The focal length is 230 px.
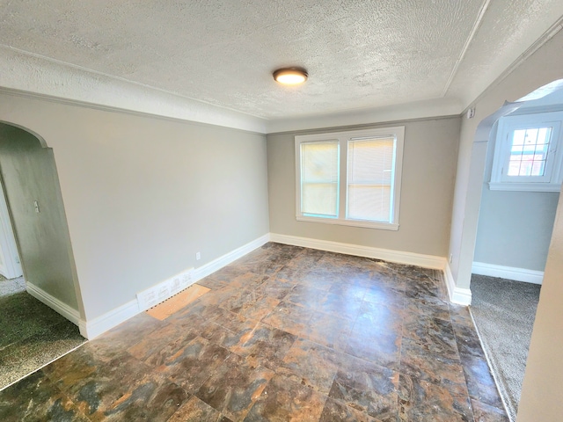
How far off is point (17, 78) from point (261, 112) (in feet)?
8.35

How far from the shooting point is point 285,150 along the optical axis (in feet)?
14.7

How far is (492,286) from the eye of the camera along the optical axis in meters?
3.08

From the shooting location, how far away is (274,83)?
2.26 m

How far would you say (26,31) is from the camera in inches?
52.1

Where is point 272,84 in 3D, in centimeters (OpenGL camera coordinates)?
(-9, 125, -231)

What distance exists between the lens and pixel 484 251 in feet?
11.0

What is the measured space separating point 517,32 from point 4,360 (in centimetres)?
448

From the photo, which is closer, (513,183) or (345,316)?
(345,316)

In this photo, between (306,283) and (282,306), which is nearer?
(282,306)

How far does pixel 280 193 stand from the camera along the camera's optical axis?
4730 mm

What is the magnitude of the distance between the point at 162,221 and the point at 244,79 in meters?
1.88

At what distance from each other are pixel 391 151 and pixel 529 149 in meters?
1.59

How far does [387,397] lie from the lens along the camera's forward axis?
162 cm

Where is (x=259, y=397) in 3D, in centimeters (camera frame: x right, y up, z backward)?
(-15, -132, -164)

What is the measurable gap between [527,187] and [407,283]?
1939mm

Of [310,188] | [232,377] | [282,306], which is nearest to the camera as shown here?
[232,377]

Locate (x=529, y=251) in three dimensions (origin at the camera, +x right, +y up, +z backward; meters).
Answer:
(3.29, -0.54, -3.09)

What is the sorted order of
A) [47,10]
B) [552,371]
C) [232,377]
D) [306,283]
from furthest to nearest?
[306,283], [232,377], [47,10], [552,371]

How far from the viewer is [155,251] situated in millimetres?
2785

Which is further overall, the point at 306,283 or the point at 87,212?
the point at 306,283

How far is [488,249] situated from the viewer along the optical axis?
332cm

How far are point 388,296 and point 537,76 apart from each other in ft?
7.79
